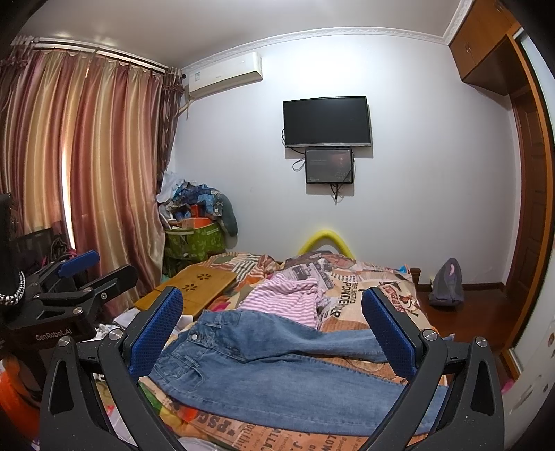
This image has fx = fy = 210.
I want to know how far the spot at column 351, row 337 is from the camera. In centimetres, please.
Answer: The depth is 51.4 cm.
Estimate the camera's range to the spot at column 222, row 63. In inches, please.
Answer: Its depth is about 65.3 in.
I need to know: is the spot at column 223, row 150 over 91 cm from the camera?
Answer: yes
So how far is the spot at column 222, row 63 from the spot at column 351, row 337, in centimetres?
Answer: Roughly 242.4 cm.
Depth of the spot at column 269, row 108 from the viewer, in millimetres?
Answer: 1768 mm.
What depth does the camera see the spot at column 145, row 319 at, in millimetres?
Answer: Around 80 mm.
